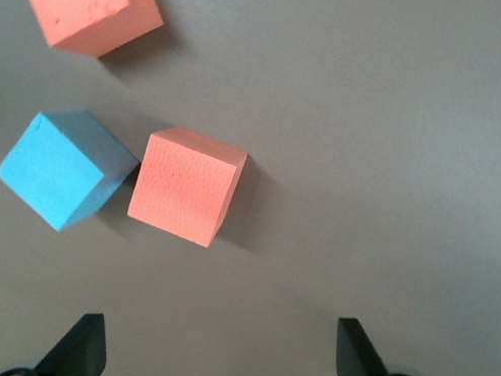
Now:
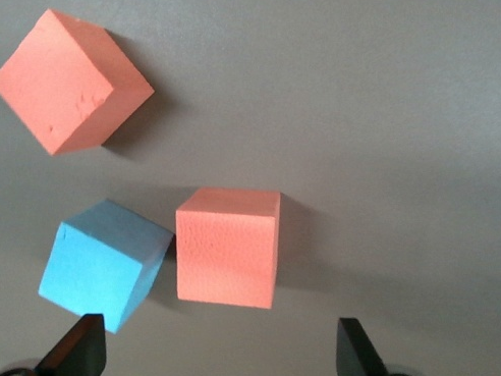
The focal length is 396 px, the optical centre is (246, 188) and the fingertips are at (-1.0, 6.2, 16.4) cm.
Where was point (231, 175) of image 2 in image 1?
[209, 124]
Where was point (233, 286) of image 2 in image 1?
[180, 218]
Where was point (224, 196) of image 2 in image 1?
[197, 139]
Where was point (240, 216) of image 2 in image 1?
[207, 157]
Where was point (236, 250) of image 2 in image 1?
[193, 186]
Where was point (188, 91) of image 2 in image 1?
[195, 35]
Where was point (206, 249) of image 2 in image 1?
[166, 177]
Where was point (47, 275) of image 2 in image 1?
[10, 158]
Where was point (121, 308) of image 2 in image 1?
[70, 210]
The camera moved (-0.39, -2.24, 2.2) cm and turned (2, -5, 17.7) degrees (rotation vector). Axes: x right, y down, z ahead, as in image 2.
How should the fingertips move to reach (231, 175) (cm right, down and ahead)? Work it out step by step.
In image 1: (209, 124)
Lens distortion: small
With the camera's turn undone = (209, 124) rotated by (-2, 5, -17.7) degrees = (228, 147)
Shift in y = 147 - 175 = -28 px
Pixels from centre = 147 - 188 = -41 px
Depth = (focal length * move down - pixels from centre * move ahead) / shift = (396 * (-2.24) - (-41) * 2.2) / (-28) = (-887.04 - (-90.2)) / (-28) = -796.84 / (-28) = 28.5 cm
Right of the camera = (x - centre x) * depth / focal length = (231 - 246) * 28.5 / 396 = -1.1 cm
Down from the camera = (y - centre y) * depth / focal length = (175 - 188) * 28.5 / 396 = -0.9 cm
Offset = (right, down, depth) - fingertips = (-1.1, -0.9, 28.5) - (-1.0, 6.2, 16.4) = (-0.1, -7.1, 12.1) cm
Between the fingers? no
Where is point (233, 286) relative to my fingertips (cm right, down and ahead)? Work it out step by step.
In image 1: (180, 218)
Lens distortion: small
With the camera's turn undone = (180, 218) rotated by (-2, 5, -17.7) degrees = (229, 245)
Shift in y = 245 - 286 = -41 px
Pixels from centre = 245 - 188 = 57 px
Depth = (focal length * move down - pixels from centre * move ahead) / shift = (396 * (-2.24) - 57 * 2.2) / (-41) = (-887.04 - 125.4) / (-41) = -1012.44 / (-41) = 24.7 cm
Right of the camera = (x - centre x) * depth / focal length = (233 - 246) * 24.7 / 396 = -0.8 cm
Down from the camera = (y - centre y) * depth / focal length = (286 - 188) * 24.7 / 396 = 6.1 cm
Offset = (right, down, depth) - fingertips = (-0.8, 6.1, 24.7) - (-1.0, 6.2, 16.4) = (0.2, -0.1, 8.3) cm
Between the fingers? no
